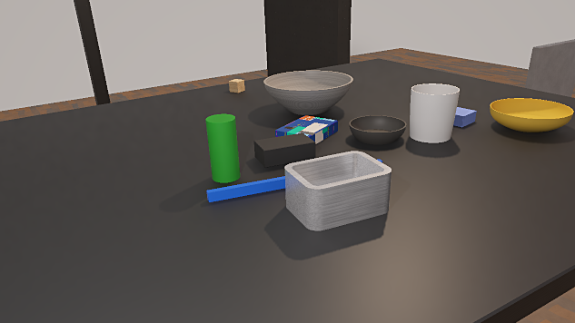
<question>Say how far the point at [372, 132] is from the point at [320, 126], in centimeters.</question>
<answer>9 cm</answer>
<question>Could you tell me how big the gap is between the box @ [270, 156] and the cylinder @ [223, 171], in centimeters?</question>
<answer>4 cm</answer>
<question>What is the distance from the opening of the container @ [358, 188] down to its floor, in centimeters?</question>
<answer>4 cm</answer>
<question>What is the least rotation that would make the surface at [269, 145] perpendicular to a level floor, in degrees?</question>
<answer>88°</answer>
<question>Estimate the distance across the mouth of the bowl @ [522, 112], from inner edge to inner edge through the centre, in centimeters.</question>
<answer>12 cm</answer>
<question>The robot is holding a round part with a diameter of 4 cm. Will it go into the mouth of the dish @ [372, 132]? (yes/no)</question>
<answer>yes</answer>
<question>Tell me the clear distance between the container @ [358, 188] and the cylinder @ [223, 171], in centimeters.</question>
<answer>10 cm</answer>
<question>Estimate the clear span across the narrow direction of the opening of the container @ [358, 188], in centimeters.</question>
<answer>6 cm</answer>
